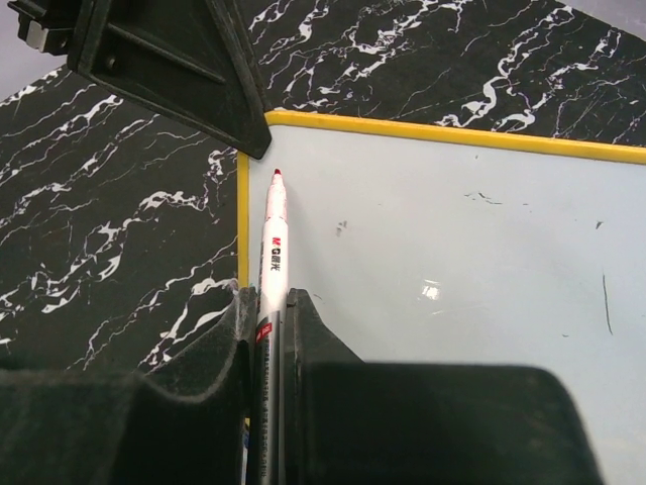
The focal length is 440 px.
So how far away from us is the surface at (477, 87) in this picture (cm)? The camera is 46.1 centimetres from the surface at (477, 87).
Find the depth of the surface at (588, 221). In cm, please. Depth: 19.2 centimetres.
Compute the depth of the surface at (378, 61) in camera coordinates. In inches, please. That's 19.1 inches.
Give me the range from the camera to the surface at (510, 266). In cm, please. Somewhere near 21.0 centimetres.
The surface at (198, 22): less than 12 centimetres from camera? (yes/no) no
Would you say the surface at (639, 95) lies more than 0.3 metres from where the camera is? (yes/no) yes
